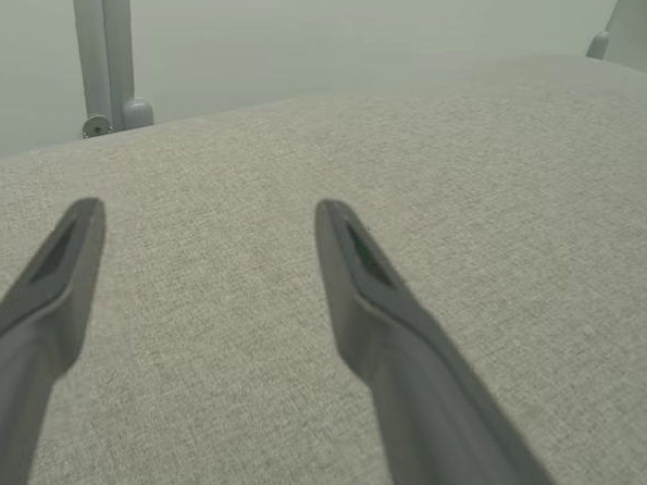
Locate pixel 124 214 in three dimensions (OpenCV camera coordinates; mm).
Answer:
(-102, -14, 263)

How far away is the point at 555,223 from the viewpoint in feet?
1.040

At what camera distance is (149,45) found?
0.611 m

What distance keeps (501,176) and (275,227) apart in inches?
6.03

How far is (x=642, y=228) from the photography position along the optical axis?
328mm

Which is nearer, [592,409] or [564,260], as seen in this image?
[592,409]

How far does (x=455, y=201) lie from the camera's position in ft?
1.045

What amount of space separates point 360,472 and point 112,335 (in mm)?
102

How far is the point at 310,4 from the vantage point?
71.3cm

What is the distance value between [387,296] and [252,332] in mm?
140

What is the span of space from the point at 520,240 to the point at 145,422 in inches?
8.15

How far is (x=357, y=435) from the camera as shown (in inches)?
7.69

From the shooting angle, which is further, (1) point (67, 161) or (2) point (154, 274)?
(1) point (67, 161)

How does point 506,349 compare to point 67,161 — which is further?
point 67,161

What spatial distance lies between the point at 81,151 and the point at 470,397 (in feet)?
1.027

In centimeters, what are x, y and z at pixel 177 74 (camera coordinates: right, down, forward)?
(-18.6, -22.1, 65.9)

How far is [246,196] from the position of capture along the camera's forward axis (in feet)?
0.963

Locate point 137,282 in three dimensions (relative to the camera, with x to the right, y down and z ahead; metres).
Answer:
(-0.082, 0.018, 0.228)

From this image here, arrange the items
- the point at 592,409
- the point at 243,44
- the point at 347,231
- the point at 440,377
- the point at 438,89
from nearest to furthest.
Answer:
the point at 440,377, the point at 347,231, the point at 592,409, the point at 438,89, the point at 243,44

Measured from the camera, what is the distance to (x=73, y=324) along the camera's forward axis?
7.7 centimetres

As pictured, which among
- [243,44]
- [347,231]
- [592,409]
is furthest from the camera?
[243,44]

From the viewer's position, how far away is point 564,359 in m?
0.242

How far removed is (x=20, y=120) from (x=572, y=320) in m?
0.568
